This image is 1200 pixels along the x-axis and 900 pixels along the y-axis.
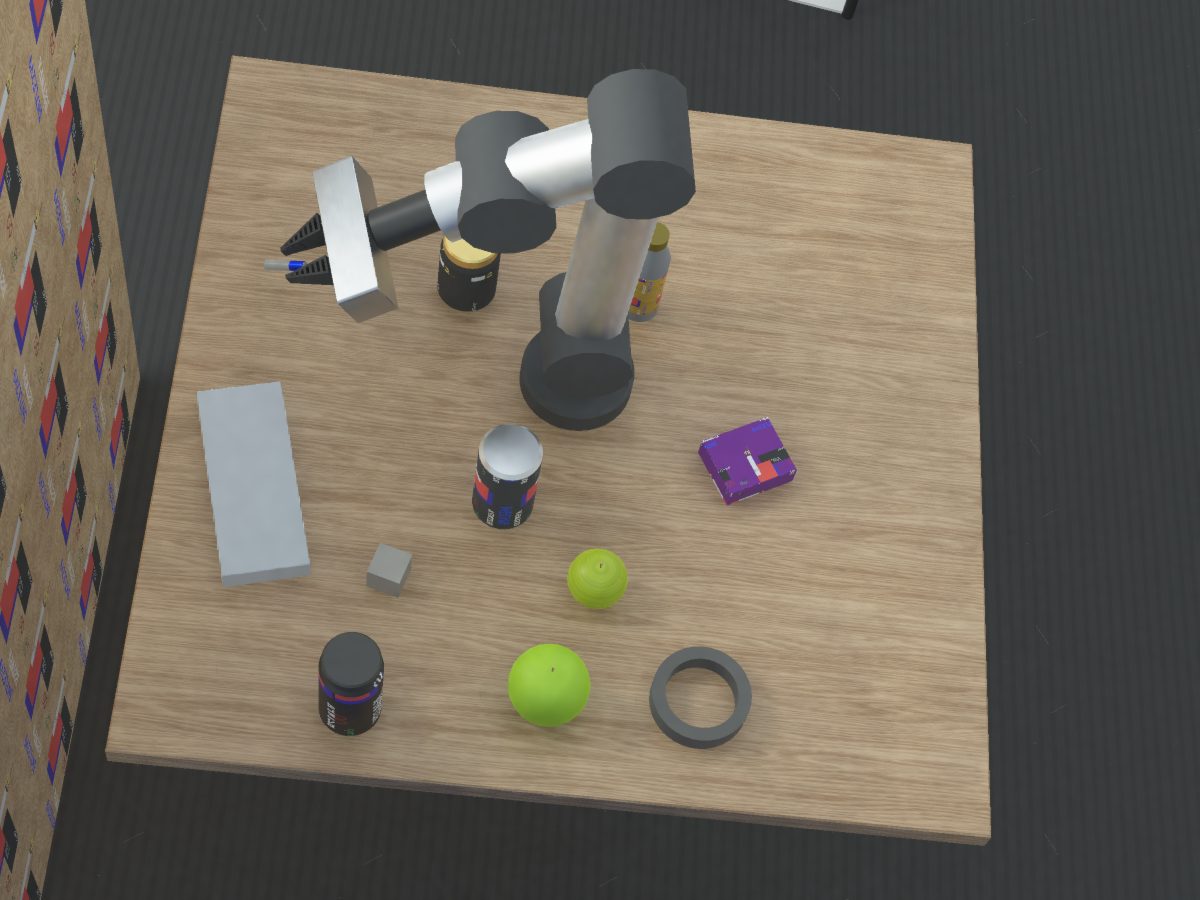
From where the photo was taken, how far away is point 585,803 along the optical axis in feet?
7.158

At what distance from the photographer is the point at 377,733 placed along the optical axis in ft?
7.132

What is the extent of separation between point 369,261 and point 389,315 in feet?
1.048

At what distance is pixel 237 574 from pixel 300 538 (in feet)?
0.247

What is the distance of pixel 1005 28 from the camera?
3.787 metres

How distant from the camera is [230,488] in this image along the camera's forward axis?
225.3 cm

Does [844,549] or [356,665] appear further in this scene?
[844,549]

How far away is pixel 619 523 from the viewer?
231.8cm

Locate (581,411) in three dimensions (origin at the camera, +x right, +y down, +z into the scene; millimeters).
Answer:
(-20, -42, 2338)

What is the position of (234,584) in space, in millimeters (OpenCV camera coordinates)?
(-378, 139, 2229)

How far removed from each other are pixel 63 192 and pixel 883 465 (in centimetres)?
99.4

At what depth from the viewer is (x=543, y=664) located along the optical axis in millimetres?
2148

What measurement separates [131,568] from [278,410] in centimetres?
90.2

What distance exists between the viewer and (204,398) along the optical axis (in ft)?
7.547

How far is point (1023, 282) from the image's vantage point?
139.09 inches

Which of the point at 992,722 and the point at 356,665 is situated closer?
the point at 356,665

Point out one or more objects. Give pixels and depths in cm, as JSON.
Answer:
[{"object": "jar", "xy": [466, 275], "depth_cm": 235.0}, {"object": "battery", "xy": [283, 265], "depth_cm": 214.7}]

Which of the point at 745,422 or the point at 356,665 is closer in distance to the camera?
the point at 356,665
